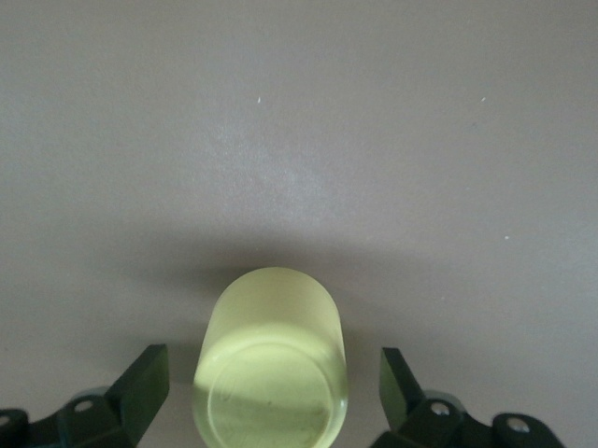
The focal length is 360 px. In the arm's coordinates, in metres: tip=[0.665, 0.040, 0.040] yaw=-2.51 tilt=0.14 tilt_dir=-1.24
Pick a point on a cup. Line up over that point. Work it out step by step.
Cup: pixel (271, 359)
Where the gripper would land: (277, 356)
Offset right in the image ≈ -0.001 m
Offset up in the image ≈ 0.013 m
Image right, in the arm's axes = (cos(yaw), sin(yaw)) = (cos(-2.51), sin(-2.51)) = (-0.807, -0.590)
Image up, in the arm's axes = (-sin(yaw), cos(yaw)) = (0.590, -0.807)
Move = offset right · image right + offset up · image up = -0.001 · (-0.807, -0.590) + 0.013 · (0.590, -0.807) = (0.008, -0.010) m
Target = tip + move = (0.665, 0.040) + (0.008, -0.010) = (0.673, 0.030) m
Distance to move = √(0.008² + (-0.010)²) = 0.013 m
Already lined up (within 0.02 m)? 0.013 < 0.02, so yes
